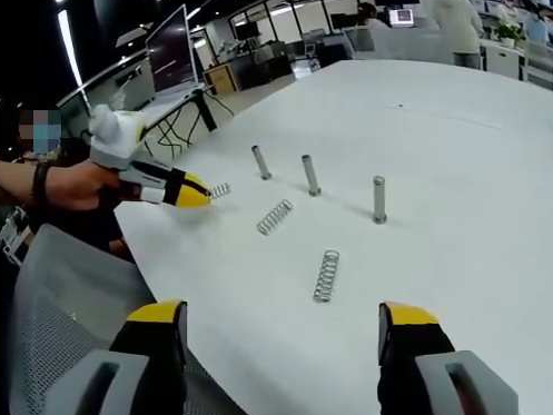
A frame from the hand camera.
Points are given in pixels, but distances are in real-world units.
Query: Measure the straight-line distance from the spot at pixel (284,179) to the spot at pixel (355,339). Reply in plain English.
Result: The straight-line distance between the spot at pixel (284,179) and the spot at pixel (355,339) is 26.0 cm.
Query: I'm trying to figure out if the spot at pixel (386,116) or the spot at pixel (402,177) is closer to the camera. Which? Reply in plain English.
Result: Of the spot at pixel (386,116) and the spot at pixel (402,177), the shallower in depth is the spot at pixel (402,177).
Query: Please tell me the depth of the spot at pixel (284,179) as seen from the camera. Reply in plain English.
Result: The camera depth at the spot at pixel (284,179) is 36.9 cm.
